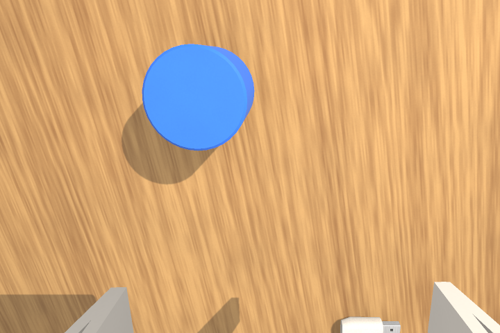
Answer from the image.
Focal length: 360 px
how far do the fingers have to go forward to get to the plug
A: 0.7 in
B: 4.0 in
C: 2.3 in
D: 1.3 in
B: 4.0 in
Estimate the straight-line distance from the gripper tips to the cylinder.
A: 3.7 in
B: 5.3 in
A: 3.7 in
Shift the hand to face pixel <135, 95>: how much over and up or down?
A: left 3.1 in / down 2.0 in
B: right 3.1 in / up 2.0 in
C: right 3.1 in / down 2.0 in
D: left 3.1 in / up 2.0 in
D: left 3.1 in / up 2.0 in
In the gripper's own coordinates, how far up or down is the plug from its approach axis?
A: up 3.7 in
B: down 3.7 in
B: down 3.7 in
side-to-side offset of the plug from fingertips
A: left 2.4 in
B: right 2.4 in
B: right 2.4 in
